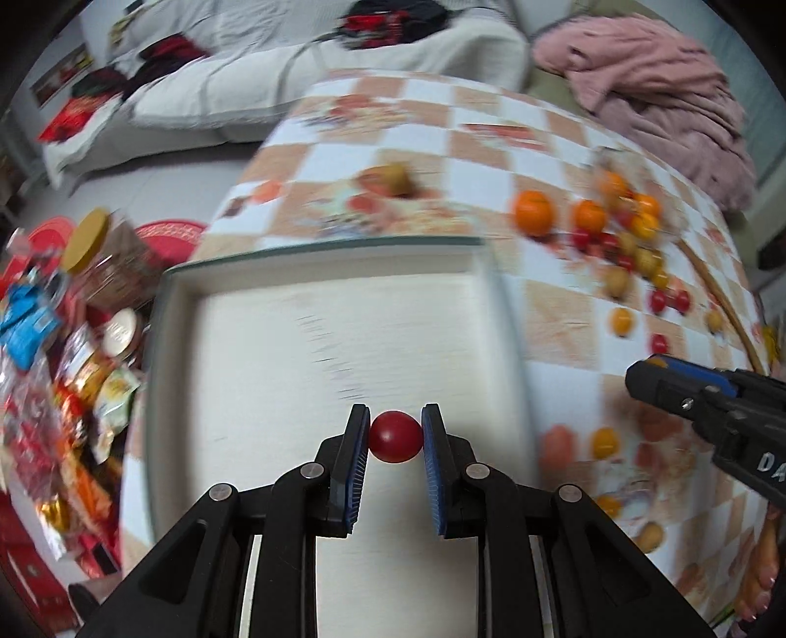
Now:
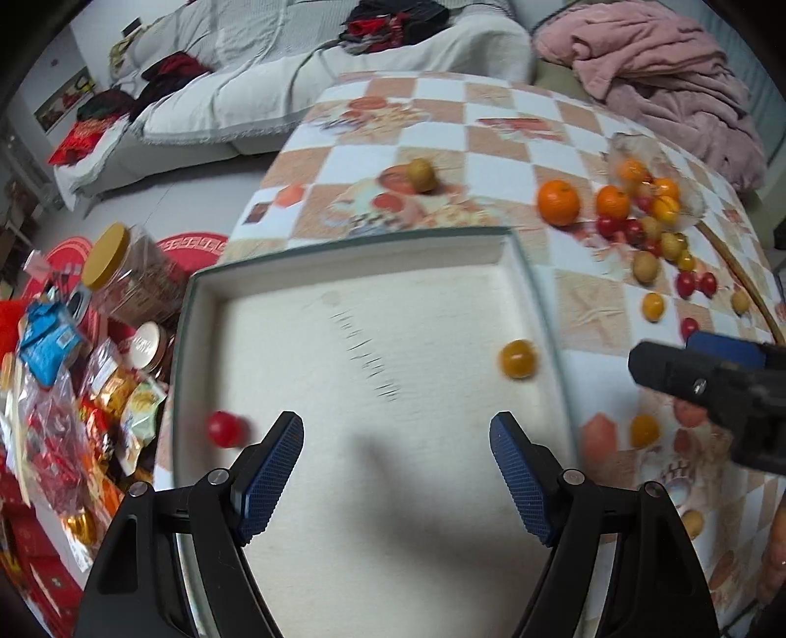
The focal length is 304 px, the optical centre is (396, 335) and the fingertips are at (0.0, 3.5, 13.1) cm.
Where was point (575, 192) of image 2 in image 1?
[549, 203]
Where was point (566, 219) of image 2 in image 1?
[539, 230]
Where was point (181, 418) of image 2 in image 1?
[154, 410]
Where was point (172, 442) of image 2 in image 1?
[146, 433]
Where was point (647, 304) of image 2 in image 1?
[616, 319]
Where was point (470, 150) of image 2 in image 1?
[451, 156]
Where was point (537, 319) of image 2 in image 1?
[503, 329]
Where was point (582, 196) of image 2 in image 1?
[558, 207]
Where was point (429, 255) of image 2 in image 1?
[400, 262]
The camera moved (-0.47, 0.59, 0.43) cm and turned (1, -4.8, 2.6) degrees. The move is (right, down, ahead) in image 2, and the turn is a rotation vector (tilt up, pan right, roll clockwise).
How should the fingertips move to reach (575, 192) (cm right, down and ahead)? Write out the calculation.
Match in image 1: (549, 203)
Lens distortion: too large to triangulate
Depth ≈ 18.8 cm
Right of the camera ≈ 14.0 cm
Down from the camera ≈ -11.2 cm
From the fingertips = (right, down, depth) − fingertips = (14.0, -11.2, 18.8) − (0.0, 3.5, 13.1) = (14.0, -14.7, 5.7) cm
Between the fingers? no
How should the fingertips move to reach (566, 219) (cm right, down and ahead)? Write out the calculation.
Match in image 1: (539, 230)
Lens distortion: too large to triangulate
Depth ≈ 19.6 cm
Right of the camera ≈ 13.2 cm
Down from the camera ≈ -9.0 cm
From the fingertips = (right, down, depth) − fingertips = (13.2, -9.0, 19.6) − (0.0, 3.5, 13.1) = (13.2, -12.5, 6.5) cm
Between the fingers? no
